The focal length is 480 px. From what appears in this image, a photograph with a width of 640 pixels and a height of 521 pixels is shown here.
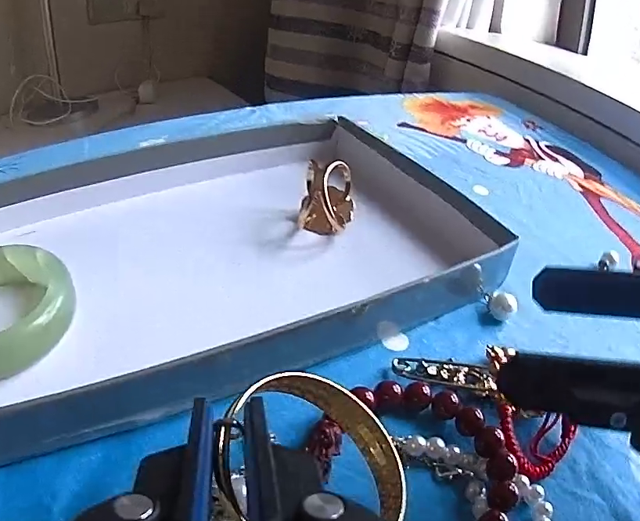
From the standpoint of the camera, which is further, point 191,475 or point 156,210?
point 156,210

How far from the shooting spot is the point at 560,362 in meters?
0.123

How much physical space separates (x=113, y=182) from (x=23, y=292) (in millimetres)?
95

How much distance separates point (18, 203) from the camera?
241 mm

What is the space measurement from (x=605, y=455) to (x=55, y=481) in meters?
0.218

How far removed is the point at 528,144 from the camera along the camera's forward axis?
18.05 inches

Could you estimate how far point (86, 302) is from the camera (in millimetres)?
203

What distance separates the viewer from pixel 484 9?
0.753m

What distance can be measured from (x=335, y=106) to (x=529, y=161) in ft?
0.636

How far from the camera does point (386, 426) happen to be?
0.567 ft

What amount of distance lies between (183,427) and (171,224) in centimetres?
13.4

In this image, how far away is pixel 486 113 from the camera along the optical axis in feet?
1.708

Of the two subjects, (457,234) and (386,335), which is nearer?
(386,335)

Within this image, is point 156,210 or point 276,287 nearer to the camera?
point 276,287

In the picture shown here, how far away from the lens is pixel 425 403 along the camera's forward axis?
176 millimetres

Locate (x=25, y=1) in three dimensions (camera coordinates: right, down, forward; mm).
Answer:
(-576, -559, 760)

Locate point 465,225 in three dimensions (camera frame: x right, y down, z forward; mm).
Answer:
(82, -20, 262)

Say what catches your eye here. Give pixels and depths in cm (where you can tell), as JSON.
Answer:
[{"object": "shallow grey box", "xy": [200, 384], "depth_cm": 15.9}, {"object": "thin gold bangle", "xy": [376, 431]}, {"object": "gold ornament", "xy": [329, 209], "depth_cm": 26.4}]
